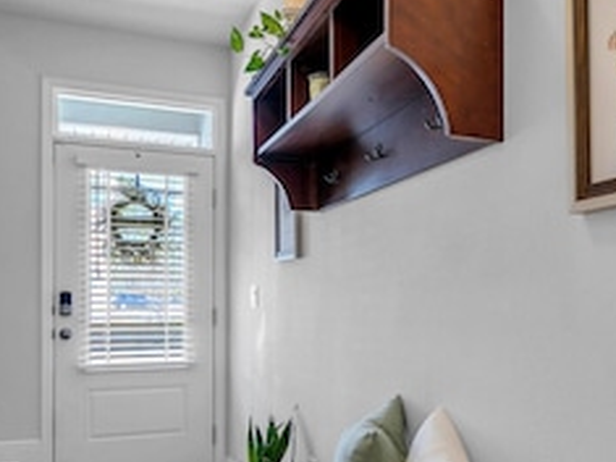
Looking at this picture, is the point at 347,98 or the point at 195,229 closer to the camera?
the point at 347,98

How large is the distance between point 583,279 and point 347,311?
1166 millimetres

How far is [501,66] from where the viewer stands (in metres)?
1.40

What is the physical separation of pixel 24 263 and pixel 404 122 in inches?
119

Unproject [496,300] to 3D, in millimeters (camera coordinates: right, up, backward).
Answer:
(397, -146, -1374)

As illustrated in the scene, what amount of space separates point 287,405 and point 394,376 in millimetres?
1170

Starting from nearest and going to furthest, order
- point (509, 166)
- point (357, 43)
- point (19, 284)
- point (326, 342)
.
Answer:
point (509, 166), point (357, 43), point (326, 342), point (19, 284)

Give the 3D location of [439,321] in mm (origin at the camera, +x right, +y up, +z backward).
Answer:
(322, -219, -1602)

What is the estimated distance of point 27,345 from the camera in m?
4.07

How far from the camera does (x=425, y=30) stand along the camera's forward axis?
1385 mm

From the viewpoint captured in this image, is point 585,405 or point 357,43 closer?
point 585,405

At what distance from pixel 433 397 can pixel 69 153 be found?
3.18 m

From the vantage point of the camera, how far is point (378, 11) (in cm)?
175

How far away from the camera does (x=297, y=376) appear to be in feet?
9.14

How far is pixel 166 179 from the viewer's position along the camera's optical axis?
170 inches

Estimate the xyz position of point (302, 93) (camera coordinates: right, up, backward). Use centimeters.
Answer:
(0, 43, -220)

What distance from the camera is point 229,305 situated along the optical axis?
14.0 feet

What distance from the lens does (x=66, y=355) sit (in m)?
4.09

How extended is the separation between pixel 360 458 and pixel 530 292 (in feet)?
1.86

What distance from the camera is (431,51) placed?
4.53 ft

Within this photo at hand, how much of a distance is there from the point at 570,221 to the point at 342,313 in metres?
1.20

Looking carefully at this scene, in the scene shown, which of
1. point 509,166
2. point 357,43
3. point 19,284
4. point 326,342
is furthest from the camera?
point 19,284

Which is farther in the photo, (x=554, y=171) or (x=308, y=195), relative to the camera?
(x=308, y=195)
